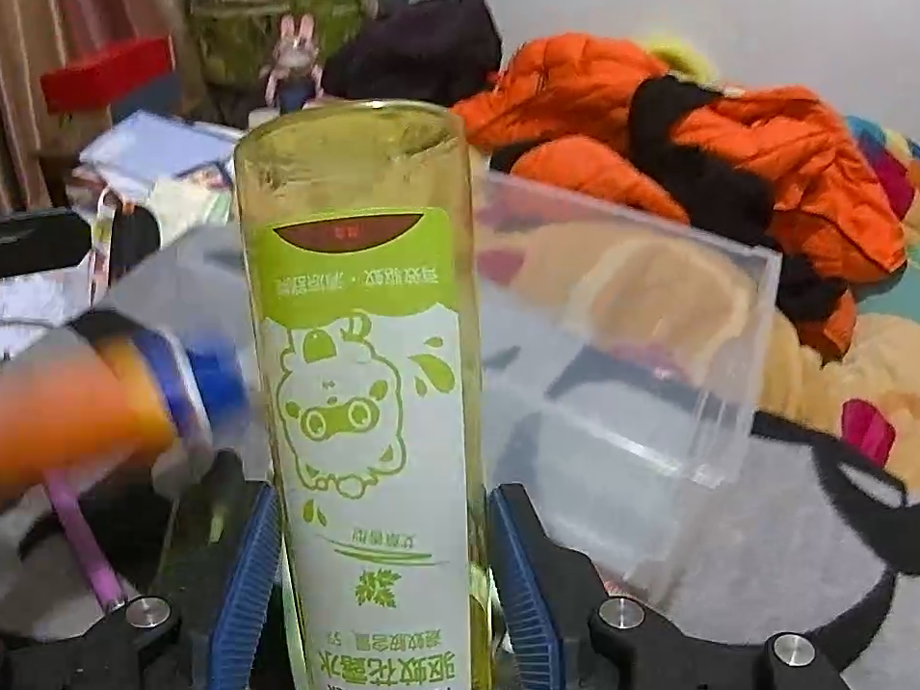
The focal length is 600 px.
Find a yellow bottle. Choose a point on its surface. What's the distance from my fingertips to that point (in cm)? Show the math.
Where the fingertips would meet: pixel (381, 516), depth ≈ 12.9 cm
Yellow bottle: pixel (353, 198), depth ≈ 9.9 cm
Ahead = object depth - fingertip depth = 9.9 - 12.9 = -3.0 cm
Right of the fingertips ≈ -0.5 cm
Down from the fingertips ≈ -6.3 cm
Total distance = sqrt(ahead^2 + right^2 + down^2) = sqrt((-3.0)^2 + (-0.5)^2 + (-6.3)^2) = 7.0 cm
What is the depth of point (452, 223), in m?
0.104
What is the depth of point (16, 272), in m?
0.159
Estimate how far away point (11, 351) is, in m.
0.694
